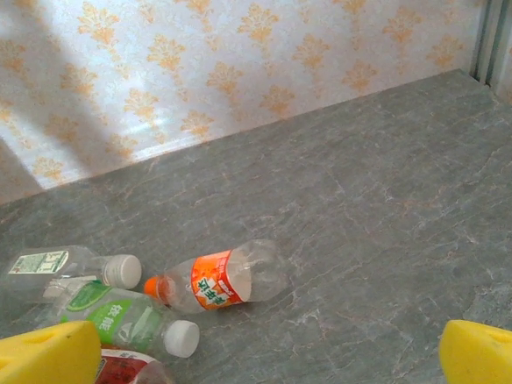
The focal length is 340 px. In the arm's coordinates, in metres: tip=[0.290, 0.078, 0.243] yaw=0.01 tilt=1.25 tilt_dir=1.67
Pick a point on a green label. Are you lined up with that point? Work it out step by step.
Green label: pixel (94, 291)
Going straight down, the gripper lands: below the image
Gap right in the image ≈ -0.235 m
Gap up in the image ≈ 0.150 m
Image right, in the arm's axes = (cos(yaw), sin(yaw)) = (cos(0.01), sin(0.01)) = (1.000, 0.010)
Image up, in the arm's axes = (-sin(yaw), cos(yaw)) = (-0.010, 1.000)
Move = gap right · image right + gap up · image up = -0.235 · (1.000, 0.010) + 0.150 · (-0.010, 1.000) = (-0.236, 0.148) m
Goal = tip + move = (0.290, 0.078) + (-0.236, 0.148) = (0.054, 0.226) m
Distance to move = √((-0.236)² + 0.148²) = 0.279 m
Lined up (within 0.02 m)? 0.279 ≥ 0.02, so no
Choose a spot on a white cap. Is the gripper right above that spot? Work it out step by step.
White cap: pixel (181, 337)
Going straight down, the gripper lands: below the image
Gap right in the image ≈ -0.132 m
Gap up in the image ≈ 0.096 m
Image right, in the arm's axes = (cos(yaw), sin(yaw)) = (cos(0.01), sin(0.01)) = (1.000, 0.010)
Image up, in the arm's axes = (-sin(yaw), cos(yaw)) = (-0.010, 1.000)
Move = gap right · image right + gap up · image up = -0.132 · (1.000, 0.010) + 0.096 · (-0.010, 1.000) = (-0.133, 0.095) m
Goal = tip + move = (0.290, 0.078) + (-0.133, 0.095) = (0.157, 0.173) m
Distance to move = √((-0.133)² + 0.095²) = 0.163 m
Lined up (within 0.02 m)? 0.163 ≥ 0.02, so no
